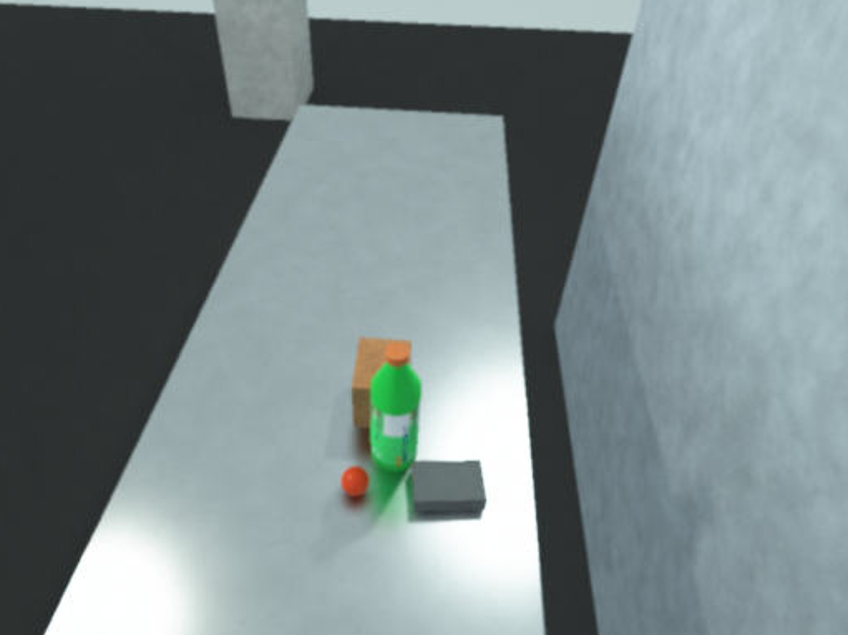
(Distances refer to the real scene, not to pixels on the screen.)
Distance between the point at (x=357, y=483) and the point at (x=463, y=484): 14.8 cm
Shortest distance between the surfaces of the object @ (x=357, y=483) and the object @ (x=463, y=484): 6.1 cm
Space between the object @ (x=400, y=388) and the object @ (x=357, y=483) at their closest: 3.0 cm
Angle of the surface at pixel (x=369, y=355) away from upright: 90 degrees
